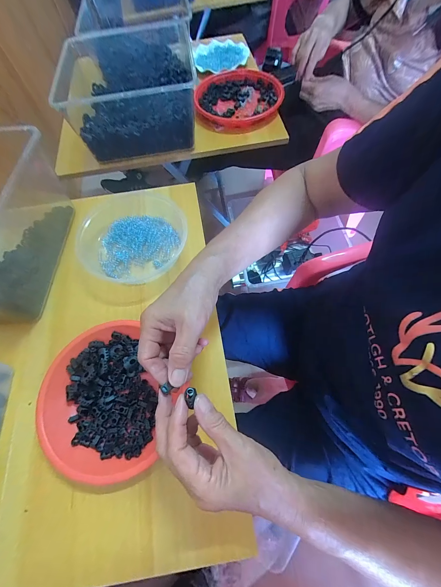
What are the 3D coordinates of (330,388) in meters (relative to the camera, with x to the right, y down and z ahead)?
(0.160, 0.140, 0.356)

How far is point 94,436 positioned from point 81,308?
19.8 cm

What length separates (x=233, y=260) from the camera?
0.288 m

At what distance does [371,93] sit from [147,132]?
1.871 feet

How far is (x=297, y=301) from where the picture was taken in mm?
483

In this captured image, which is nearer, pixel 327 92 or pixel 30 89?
pixel 327 92

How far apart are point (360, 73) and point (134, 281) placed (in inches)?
29.94

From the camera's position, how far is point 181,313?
237 mm

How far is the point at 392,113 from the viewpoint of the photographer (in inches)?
9.33

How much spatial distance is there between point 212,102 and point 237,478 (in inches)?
33.63

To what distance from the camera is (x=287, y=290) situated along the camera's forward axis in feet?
1.706

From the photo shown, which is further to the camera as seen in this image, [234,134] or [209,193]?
[209,193]

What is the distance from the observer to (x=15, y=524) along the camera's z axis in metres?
0.277

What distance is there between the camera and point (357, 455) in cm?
36.2

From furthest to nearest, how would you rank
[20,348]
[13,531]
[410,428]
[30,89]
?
1. [30,89]
2. [20,348]
3. [13,531]
4. [410,428]

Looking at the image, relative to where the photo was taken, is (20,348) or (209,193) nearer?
(20,348)

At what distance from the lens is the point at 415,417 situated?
212 millimetres

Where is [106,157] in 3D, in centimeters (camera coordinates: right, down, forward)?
(-28.3, -33.8, 60.3)

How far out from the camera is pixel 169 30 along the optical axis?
68.1 centimetres

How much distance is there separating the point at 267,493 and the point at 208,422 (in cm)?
7.5

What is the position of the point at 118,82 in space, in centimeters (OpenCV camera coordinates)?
(-29.4, -60.6, 70.3)

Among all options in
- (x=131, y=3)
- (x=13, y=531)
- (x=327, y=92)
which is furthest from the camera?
(x=131, y=3)

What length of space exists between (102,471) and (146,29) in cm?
106.1
